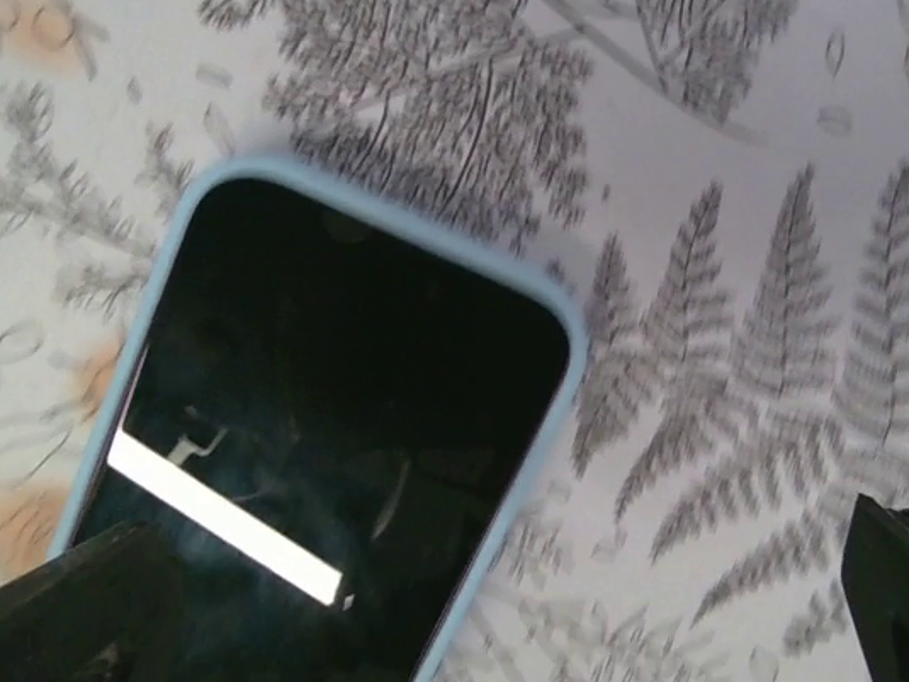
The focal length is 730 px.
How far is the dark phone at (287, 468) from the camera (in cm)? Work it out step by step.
Physical size ≈ 7.1 cm
Opposite edges: (127, 397), (476, 553)
Size in the image = √((476 − 127)² + (553 − 397)²) = 382 px
Depth = focal length × physical size / size in the image = 730 × 7.1 / 382 = 13.6 cm
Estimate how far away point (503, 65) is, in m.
0.130
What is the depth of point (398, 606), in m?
0.144
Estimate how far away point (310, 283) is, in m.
0.128
